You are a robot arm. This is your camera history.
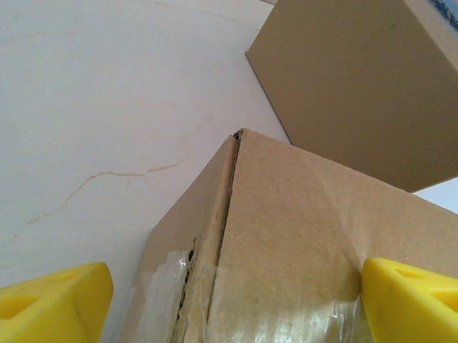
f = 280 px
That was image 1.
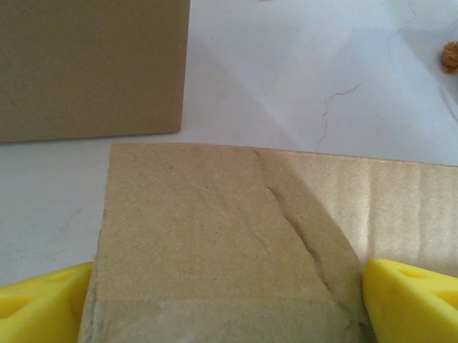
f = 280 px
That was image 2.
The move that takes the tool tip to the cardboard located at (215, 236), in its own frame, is 0.5 cm left, 2.2 cm up and 0.7 cm back.
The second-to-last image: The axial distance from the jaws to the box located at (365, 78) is 17.7 cm.
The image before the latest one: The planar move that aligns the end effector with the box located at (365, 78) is 11.1 cm right and 4.0 cm up.
